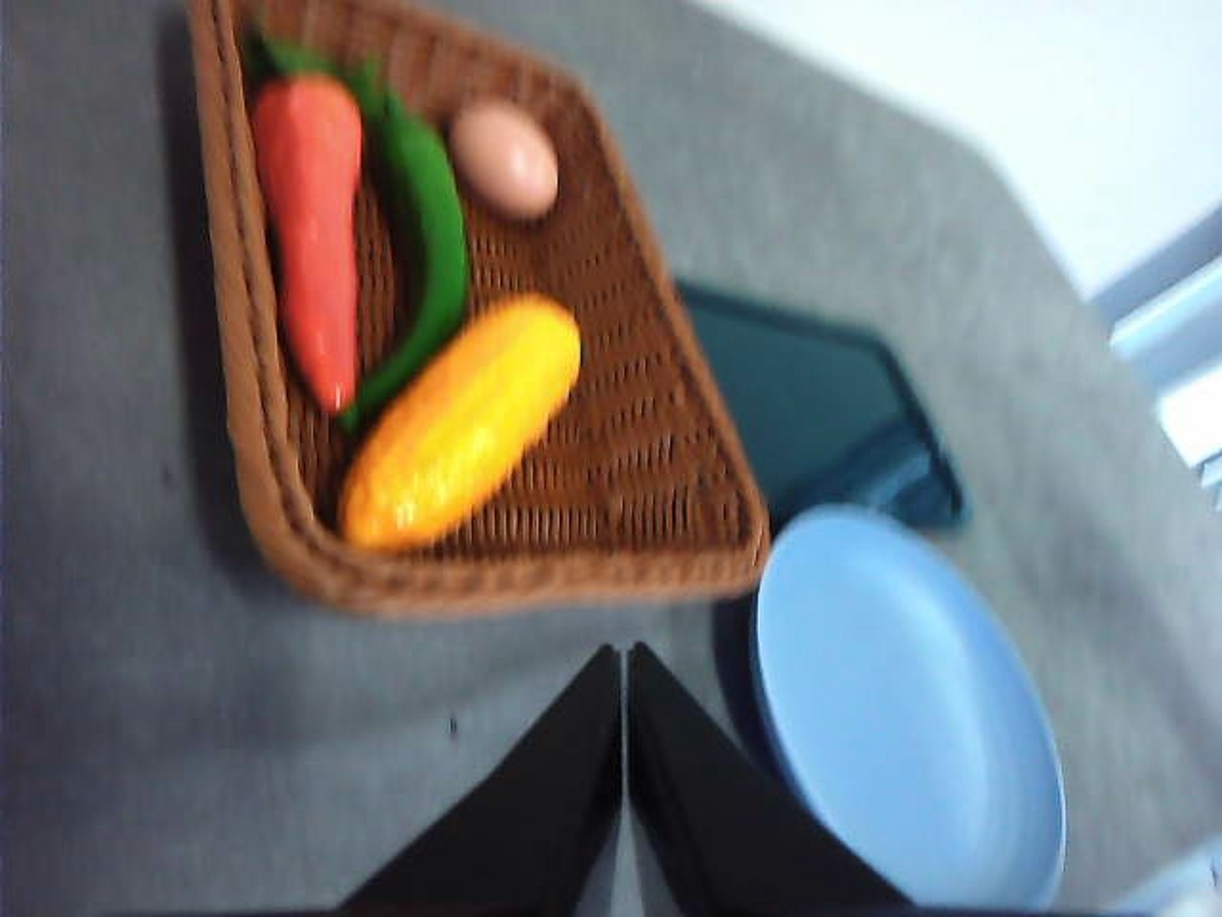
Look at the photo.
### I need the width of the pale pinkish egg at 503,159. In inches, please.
2.5 in

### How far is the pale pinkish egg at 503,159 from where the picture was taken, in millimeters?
414 mm

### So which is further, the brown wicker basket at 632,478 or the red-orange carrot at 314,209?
The brown wicker basket

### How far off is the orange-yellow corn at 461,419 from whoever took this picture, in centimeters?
29.3 cm

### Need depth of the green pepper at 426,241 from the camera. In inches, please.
14.0 in

